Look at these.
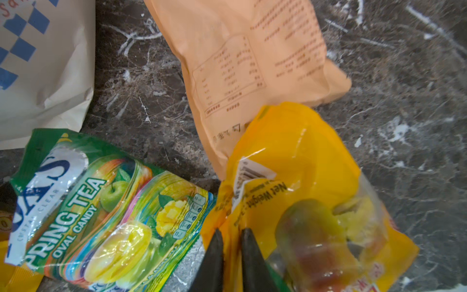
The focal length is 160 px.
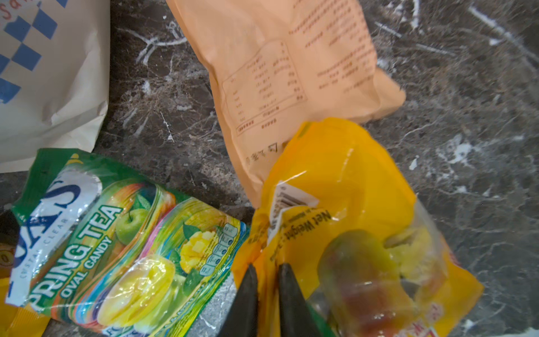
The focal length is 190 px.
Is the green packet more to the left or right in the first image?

Left

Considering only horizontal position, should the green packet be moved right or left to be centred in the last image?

Right

